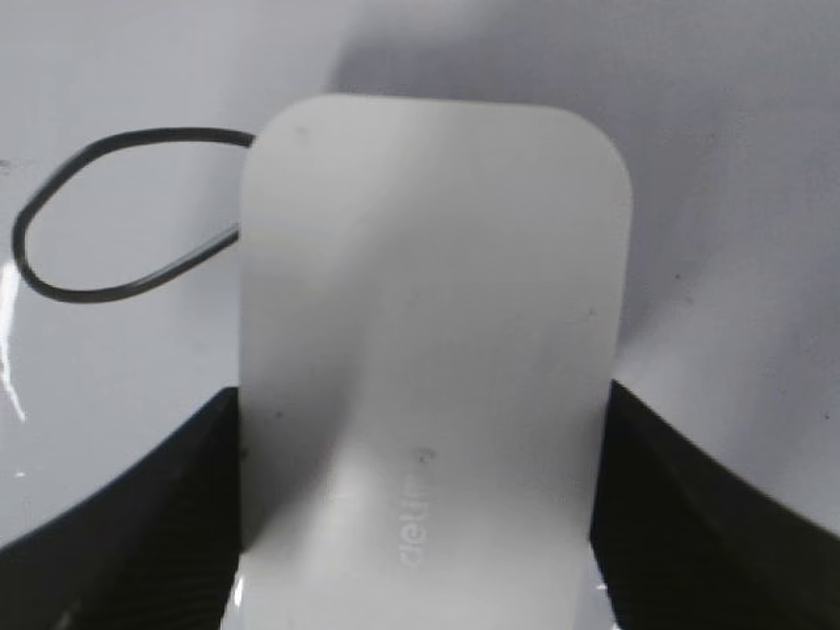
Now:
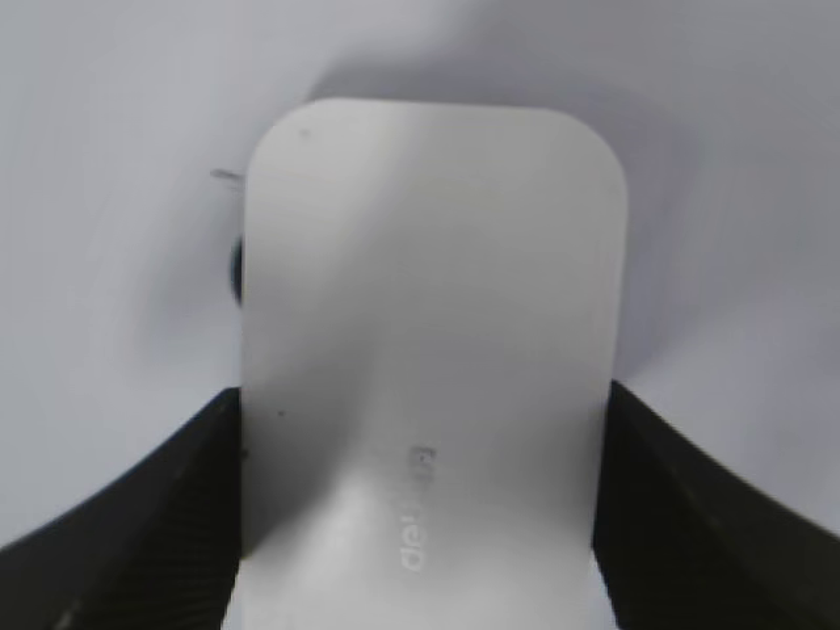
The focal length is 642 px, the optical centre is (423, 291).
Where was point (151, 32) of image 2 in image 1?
out of view
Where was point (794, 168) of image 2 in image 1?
[456, 93]
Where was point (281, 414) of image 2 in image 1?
moved
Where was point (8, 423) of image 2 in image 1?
out of view
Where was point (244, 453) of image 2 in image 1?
on the gripper
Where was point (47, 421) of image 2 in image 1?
out of view
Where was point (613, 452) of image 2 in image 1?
on the gripper
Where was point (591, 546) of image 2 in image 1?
on the gripper
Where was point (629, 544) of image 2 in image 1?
on the gripper
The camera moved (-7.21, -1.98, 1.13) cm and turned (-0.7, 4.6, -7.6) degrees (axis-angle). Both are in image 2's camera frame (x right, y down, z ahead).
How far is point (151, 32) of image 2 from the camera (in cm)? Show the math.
Match in image 1: out of view, so can't triangulate
Depth by eye ≈ 12.9 cm
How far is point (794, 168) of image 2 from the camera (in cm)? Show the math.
Match in image 1: (456, 93)
Lens distortion: small
With the camera's turn undone = (456, 93) rotated by (0.7, -4.6, 7.6) degrees = (431, 88)
Parallax in x = 431 - 794 = -363 px
Pixels from centre = 431 - 423 = 8 px
Depth = (focal length × move right - pixels from centre × move ahead) / parallax = (642 × (-7.21) - 8 × 1.13) / (-363) = (-4628.82 - 9.04) / (-363) = -4637.86 / (-363) = 12.8 cm
